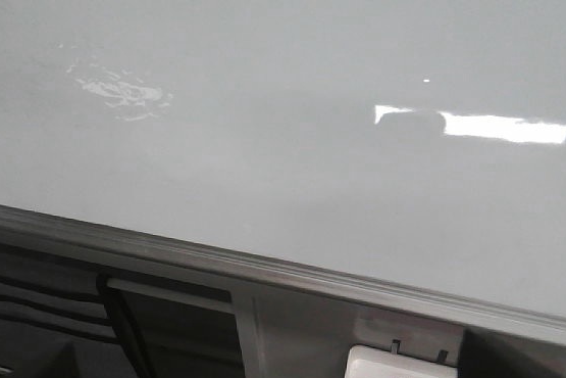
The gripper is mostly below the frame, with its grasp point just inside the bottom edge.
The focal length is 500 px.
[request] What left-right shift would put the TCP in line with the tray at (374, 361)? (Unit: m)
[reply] Right: 0.097 meters.
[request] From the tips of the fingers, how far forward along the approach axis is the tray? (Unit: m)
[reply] 0.284 meters.
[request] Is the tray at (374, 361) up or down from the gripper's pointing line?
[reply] Down.
